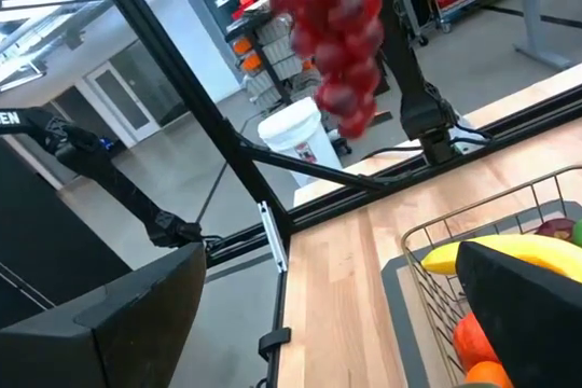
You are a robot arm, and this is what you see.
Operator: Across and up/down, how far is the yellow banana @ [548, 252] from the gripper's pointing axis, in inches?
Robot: Right: 8.9 in, down: 4.3 in
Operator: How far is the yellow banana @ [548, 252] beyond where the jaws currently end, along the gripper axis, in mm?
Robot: 192 mm
